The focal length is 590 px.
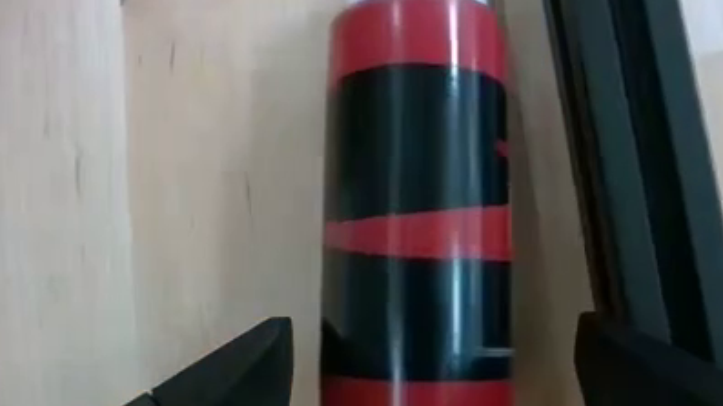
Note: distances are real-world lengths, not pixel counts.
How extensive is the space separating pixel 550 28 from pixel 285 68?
0.059 meters

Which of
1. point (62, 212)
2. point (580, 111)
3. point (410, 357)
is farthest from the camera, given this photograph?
point (62, 212)

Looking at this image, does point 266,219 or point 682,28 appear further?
point 266,219

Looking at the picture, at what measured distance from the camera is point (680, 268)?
0.325ft

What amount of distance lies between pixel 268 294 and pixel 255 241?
0.012m

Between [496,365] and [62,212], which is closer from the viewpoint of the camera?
[496,365]

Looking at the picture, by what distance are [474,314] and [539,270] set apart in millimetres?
37

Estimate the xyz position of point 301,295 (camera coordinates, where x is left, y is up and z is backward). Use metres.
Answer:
(0.013, -0.020, -0.129)

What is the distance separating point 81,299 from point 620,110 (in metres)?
0.119

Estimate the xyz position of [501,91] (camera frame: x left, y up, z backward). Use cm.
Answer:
(-2.4, 1.9, -10.2)

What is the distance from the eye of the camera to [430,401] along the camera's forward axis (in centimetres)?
8.8

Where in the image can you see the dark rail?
(634, 141)

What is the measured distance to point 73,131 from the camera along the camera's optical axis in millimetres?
142

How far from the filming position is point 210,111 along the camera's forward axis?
0.138 metres

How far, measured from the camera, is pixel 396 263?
0.300 feet

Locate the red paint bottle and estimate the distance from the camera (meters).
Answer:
[417,235], 0.092 meters

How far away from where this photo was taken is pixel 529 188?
0.127 m

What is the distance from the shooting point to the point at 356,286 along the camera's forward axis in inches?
3.69

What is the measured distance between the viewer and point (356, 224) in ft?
0.312
